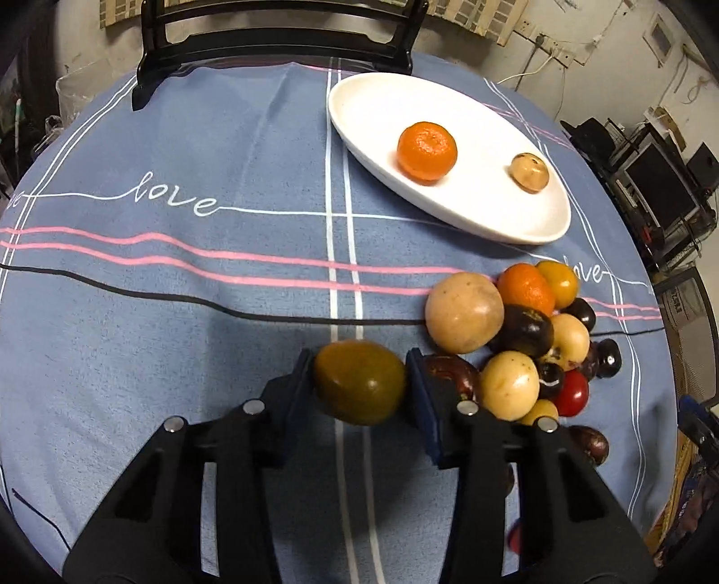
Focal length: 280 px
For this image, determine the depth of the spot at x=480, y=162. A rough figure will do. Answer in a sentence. Measured from the camera, the spot at x=480, y=162 is 10 inches away.
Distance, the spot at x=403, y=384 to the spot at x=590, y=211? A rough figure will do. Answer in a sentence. The spot at x=403, y=384 and the spot at x=590, y=211 are 15 inches apart.
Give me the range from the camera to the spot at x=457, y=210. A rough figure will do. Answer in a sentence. From the lens, the spot at x=457, y=210 is about 6 inches away.
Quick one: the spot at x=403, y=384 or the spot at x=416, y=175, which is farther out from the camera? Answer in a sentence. Of the spot at x=416, y=175 and the spot at x=403, y=384, the more distant from the viewpoint is the spot at x=416, y=175.
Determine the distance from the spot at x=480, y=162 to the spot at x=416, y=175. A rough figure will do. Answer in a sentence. The segment joining the spot at x=480, y=162 and the spot at x=416, y=175 has a length of 4 inches.
